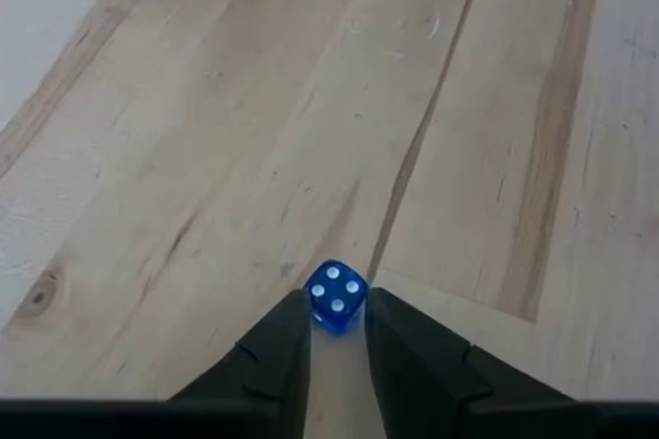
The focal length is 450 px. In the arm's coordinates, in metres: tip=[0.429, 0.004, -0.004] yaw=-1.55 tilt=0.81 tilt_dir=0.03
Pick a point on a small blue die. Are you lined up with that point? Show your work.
Small blue die: at (335, 296)
Where the gripper would land if lowered vertically: (338, 307)
Gap right in the image ≈ -0.001 m
Gap up in the image ≈ 0.003 m
Image right, in the arm's axes = (cos(yaw), sin(yaw)) = (cos(-1.55), sin(-1.55)) = (0.021, -1.000)
Image up, in the arm's axes = (-sin(yaw), cos(yaw)) = (1.000, 0.021)
Move = gap right × image right + gap up × image up = -0.001 × (0.021, -1.000) + 0.003 × (1.000, 0.021) = (0.003, 0.001) m
Goal = tip + move = (0.429, 0.004) + (0.003, 0.001) = (0.432, 0.005) m
Distance to move = √(0.003² + 0.001²) = 0.003 m
Lined up (within 0.02 m)? 0.003 < 0.02, so yes
